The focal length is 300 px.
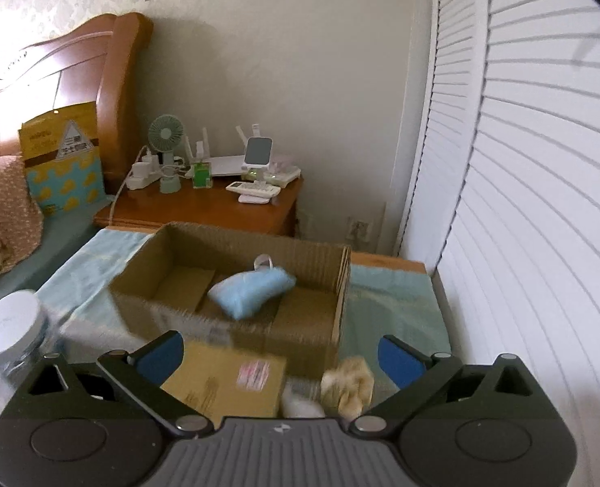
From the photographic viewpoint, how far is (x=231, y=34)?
743mm

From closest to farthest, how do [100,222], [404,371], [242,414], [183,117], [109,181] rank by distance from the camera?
[404,371] → [242,414] → [100,222] → [109,181] → [183,117]

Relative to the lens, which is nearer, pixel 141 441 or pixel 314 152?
pixel 141 441

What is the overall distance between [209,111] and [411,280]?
2.630 ft

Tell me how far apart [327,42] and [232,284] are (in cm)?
75.9

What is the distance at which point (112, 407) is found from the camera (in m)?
0.051

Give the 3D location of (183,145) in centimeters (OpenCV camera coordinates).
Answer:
(-33.0, -28.8, 80.1)

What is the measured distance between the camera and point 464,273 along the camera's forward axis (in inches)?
13.57

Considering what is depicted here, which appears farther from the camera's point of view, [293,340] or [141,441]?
[293,340]

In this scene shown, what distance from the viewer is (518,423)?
0.148 ft

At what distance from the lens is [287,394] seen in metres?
0.204

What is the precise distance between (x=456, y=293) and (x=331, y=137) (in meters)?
0.647

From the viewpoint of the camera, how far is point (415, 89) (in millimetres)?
731

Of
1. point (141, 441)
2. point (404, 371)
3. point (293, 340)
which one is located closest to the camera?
point (141, 441)

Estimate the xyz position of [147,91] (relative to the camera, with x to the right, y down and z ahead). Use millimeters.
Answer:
(-505, -531, 848)

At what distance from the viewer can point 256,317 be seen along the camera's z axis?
320mm

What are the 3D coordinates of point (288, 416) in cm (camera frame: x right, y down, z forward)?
(-0.7, 12.3, 19.3)

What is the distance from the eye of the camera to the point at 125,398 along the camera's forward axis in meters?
0.060

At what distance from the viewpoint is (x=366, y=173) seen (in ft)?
2.976

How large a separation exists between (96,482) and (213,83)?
99.2cm

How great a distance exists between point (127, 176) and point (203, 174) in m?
0.257

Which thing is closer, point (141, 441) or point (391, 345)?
point (141, 441)

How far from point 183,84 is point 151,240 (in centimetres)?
75.2
